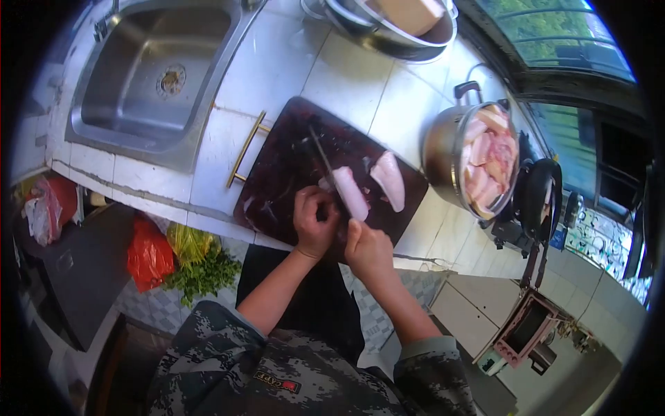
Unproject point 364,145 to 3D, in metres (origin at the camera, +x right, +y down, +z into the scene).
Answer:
(0.054, -0.130, 0.387)

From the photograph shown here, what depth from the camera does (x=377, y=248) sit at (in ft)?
1.05

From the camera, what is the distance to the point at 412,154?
1.476ft

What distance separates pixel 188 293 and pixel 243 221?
0.99m

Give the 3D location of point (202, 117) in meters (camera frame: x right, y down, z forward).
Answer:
(-0.240, -0.173, 0.300)

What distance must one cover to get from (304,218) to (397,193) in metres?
0.19

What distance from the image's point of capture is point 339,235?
37.2 cm

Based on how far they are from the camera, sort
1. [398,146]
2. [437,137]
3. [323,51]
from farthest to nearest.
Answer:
[398,146], [437,137], [323,51]

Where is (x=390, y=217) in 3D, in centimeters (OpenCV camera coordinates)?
(11.7, 0.7, 45.0)

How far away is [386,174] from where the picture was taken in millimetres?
396

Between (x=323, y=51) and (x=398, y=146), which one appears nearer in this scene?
(x=323, y=51)

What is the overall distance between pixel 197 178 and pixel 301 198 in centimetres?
21.3

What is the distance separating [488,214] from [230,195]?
526mm

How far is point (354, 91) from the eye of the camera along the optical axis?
371 millimetres

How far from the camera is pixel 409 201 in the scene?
0.46 meters

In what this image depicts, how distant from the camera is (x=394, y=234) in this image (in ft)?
1.55

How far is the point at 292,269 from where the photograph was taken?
0.36 m

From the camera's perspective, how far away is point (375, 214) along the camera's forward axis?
43.3cm

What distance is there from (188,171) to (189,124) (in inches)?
3.65

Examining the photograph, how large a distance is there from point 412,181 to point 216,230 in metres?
0.43

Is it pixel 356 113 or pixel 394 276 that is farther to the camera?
pixel 356 113

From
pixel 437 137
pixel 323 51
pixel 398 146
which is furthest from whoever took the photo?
pixel 398 146
